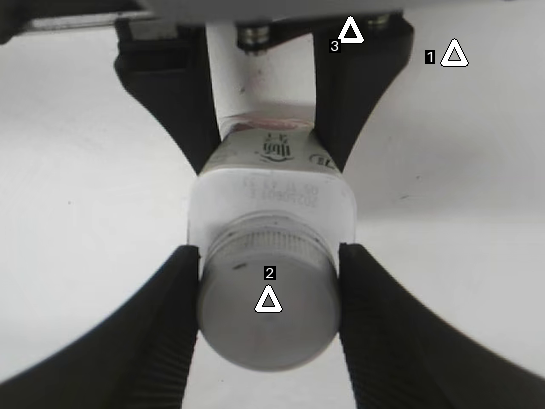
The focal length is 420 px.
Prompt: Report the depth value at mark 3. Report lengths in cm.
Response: 12.1 centimetres

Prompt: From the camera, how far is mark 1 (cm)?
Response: 20.7 centimetres

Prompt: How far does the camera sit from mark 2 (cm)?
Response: 10.5 centimetres

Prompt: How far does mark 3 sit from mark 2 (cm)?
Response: 7.9 centimetres

